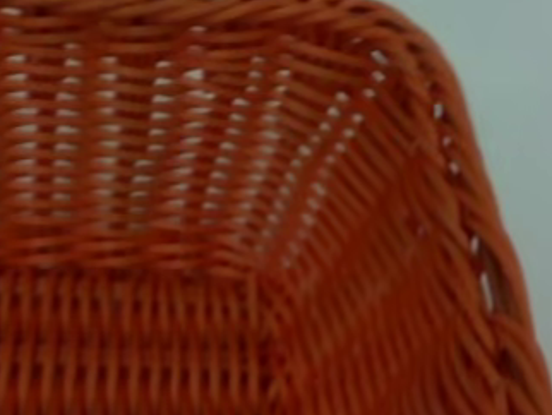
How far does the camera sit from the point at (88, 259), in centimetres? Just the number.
32.4
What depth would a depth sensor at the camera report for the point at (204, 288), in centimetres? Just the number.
32.7
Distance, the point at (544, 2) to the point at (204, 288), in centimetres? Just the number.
21.7
